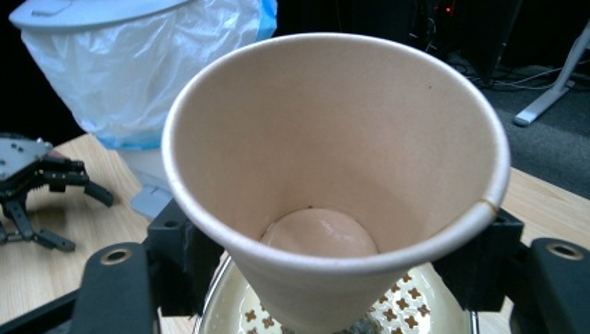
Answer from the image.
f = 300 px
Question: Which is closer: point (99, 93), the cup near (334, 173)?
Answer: The cup near (334, 173), it seems.

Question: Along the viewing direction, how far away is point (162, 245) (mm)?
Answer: It's roughly 70mm from the lens.

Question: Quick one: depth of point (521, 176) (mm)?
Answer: It's about 382mm away.

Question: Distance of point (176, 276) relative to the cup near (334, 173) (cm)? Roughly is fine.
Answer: Roughly 9cm in a straight line.

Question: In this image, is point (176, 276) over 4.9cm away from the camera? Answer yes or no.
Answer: Yes.

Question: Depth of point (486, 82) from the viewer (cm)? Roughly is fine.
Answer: The depth is 157cm.

